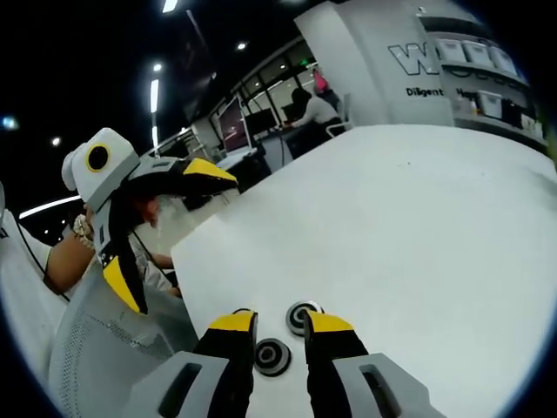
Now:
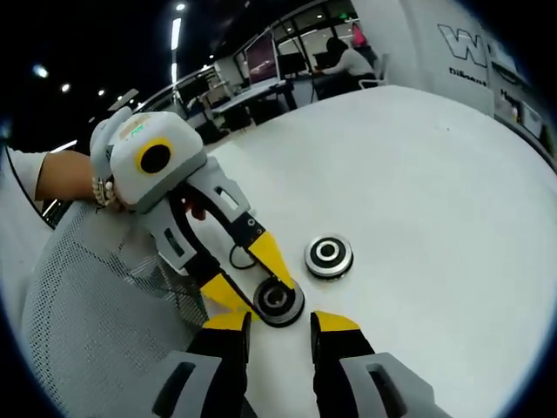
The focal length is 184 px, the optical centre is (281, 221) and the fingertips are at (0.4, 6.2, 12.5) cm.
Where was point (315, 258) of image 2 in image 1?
[294, 321]
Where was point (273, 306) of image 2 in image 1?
[266, 361]
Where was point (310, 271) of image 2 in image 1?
[292, 332]
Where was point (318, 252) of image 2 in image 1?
[296, 316]
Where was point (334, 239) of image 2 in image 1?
[309, 305]
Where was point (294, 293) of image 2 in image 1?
[281, 349]
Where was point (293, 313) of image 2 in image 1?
[282, 363]
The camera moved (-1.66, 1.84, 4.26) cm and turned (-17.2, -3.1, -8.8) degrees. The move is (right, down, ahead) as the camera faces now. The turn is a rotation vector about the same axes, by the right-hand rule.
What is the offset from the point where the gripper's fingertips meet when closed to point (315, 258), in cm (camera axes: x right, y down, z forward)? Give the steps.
Same point in image 1: (294, 321)
Lens distortion: noticeable, but triangulation still works here
Corrected for the turn = (294, 321) rotated by (17.2, 3.1, 8.8) degrees = (292, 260)
Shift in x = 292 - 315 = -23 px
Pixels from centre = 292 - 281 = 11 px
Depth = (focal length * move right - pixels from centre * move ahead) / shift = (184 * (-1.66) - 11 * 4.26) / (-23) = (-305.44 - 46.86) / (-23) = -352.3 / (-23) = 15.3 cm
Right of the camera = (x - centre x) * depth / focal length = (315 - 281) * 15.3 / 184 = 2.8 cm
Down from the camera = (y - centre y) * depth / focal length = (258 - 221) * 15.3 / 184 = 3.1 cm
From the fingertips = (right, down, depth) - fingertips = (2.8, 3.1, 15.3) - (0.4, 6.2, 12.5) = (2.4, -3.1, 2.8) cm
If I closed now, would that point be between the fingertips? no
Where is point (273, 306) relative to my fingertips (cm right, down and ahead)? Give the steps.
Same point in image 1: (266, 361)
Lens distortion: too large to triangulate
Depth: about 13.2 cm
Right of the camera: about -0.6 cm
Down from the camera: about 6.6 cm
From the fingertips = (right, down, depth) - fingertips = (-0.6, 6.6, 13.2) - (0.4, 6.2, 12.5) = (-1.0, 0.4, 0.7) cm
If I closed now, would that point be between the fingertips? maybe
